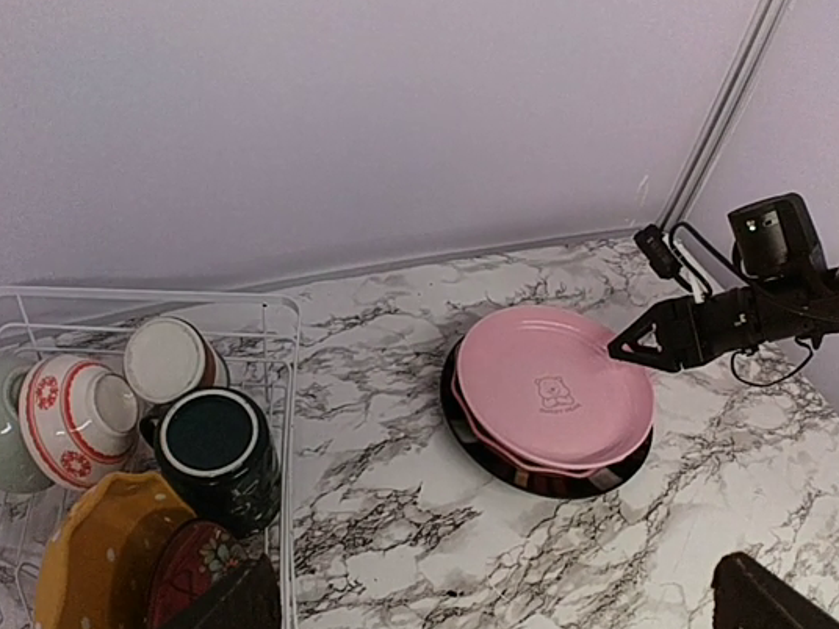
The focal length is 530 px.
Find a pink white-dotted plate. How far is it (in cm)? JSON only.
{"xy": [545, 387], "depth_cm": 51.7}
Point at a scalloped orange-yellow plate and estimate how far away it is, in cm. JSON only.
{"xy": [99, 562], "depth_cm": 19.6}
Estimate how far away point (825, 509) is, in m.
0.525
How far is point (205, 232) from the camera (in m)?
0.500
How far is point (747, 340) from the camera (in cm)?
43.8
